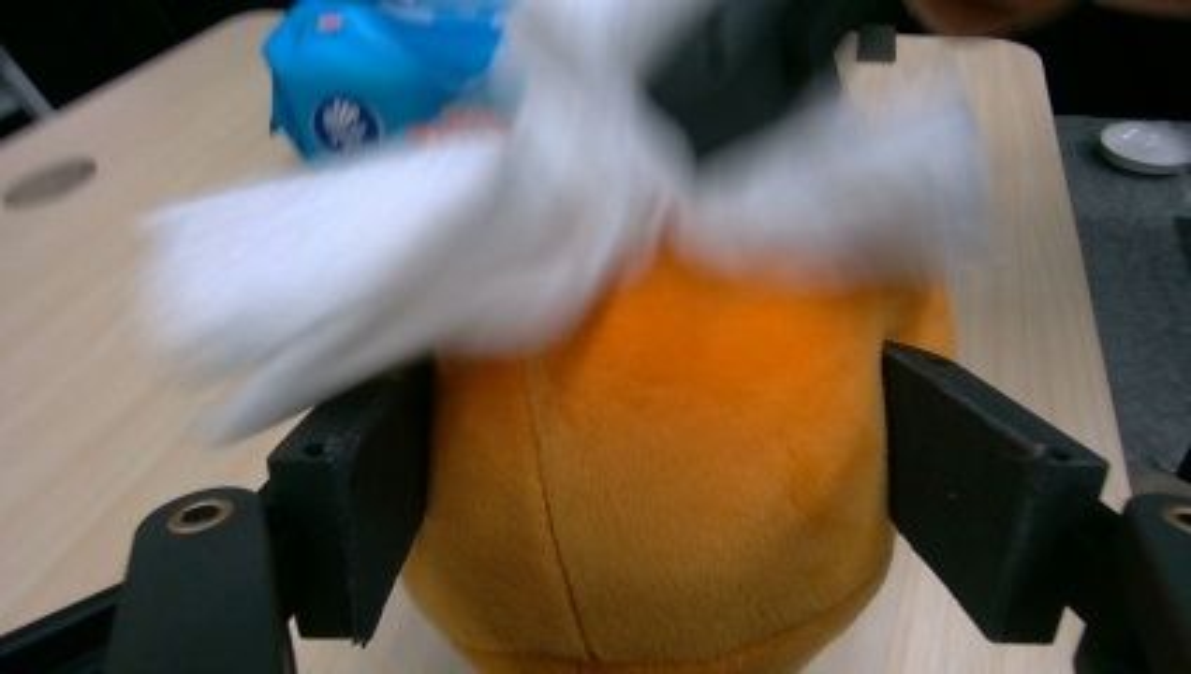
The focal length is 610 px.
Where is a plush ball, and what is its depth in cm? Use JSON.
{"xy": [655, 537], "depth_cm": 7.2}
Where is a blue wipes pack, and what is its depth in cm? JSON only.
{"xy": [377, 63], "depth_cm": 27.1}
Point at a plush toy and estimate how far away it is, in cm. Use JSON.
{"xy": [655, 304], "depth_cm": 8.3}
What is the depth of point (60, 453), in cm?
21.5
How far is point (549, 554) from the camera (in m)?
0.074
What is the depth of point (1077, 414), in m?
0.183
